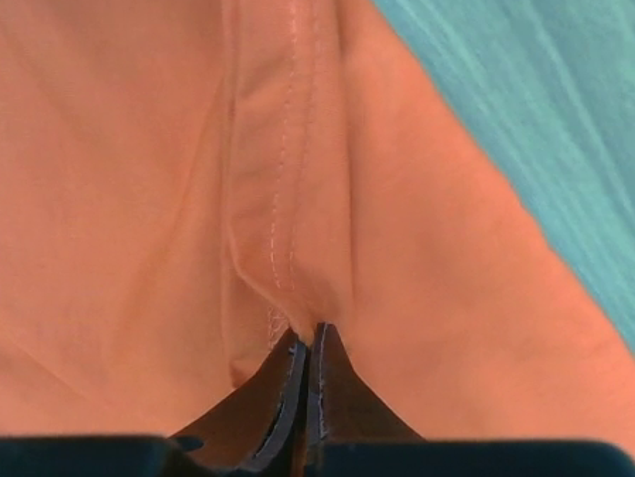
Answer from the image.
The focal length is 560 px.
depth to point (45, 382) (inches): 6
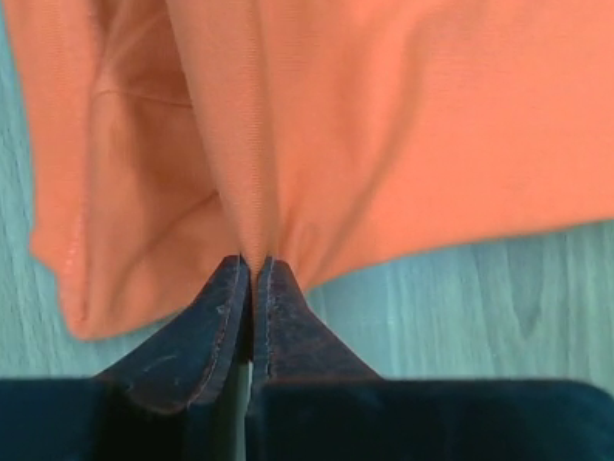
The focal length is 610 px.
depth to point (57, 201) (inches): 8
